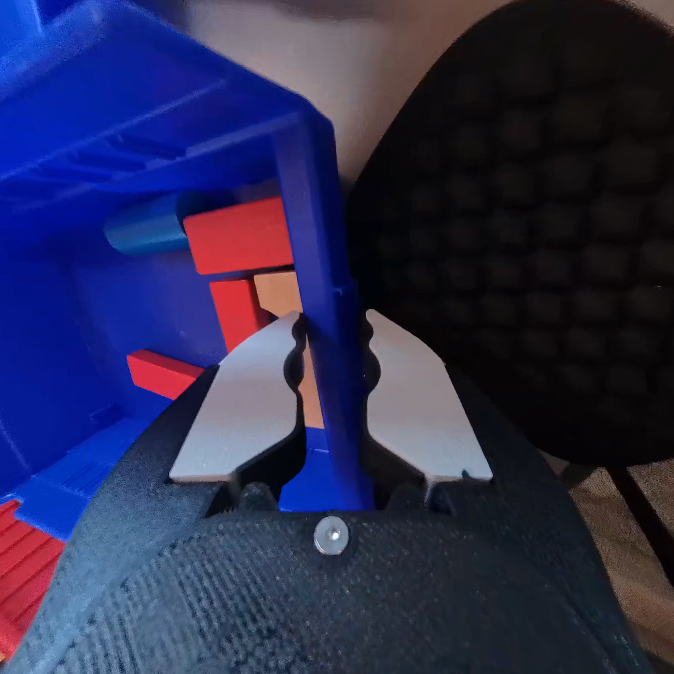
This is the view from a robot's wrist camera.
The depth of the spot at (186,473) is 2.5 inches.
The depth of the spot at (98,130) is 3.8 inches.
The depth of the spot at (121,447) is 10.3 inches.
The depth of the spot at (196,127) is 4.0 inches.
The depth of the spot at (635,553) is 37.5 inches.
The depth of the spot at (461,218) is 4.6 inches.
